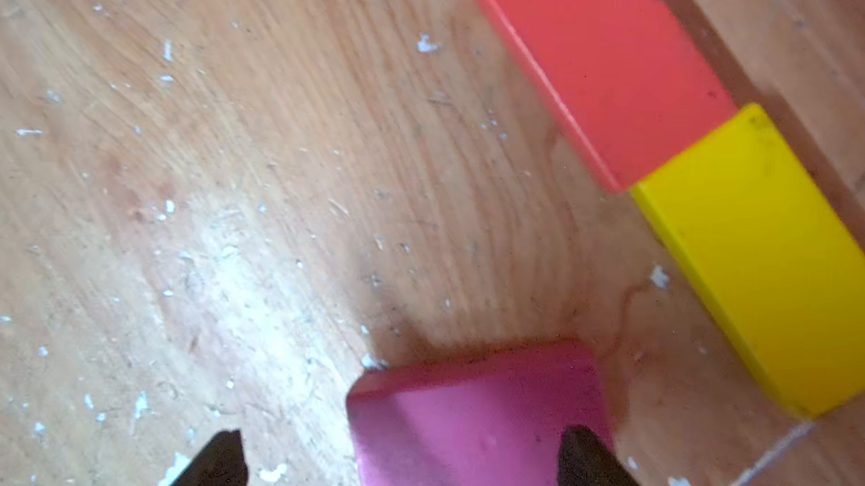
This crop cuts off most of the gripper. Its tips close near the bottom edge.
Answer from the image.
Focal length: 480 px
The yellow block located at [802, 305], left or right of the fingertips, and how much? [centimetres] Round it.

8 centimeters to the right

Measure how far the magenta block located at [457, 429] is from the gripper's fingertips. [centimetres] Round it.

2 centimeters

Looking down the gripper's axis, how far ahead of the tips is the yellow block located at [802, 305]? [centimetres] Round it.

2 centimeters

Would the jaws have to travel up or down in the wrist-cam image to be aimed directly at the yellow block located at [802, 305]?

up

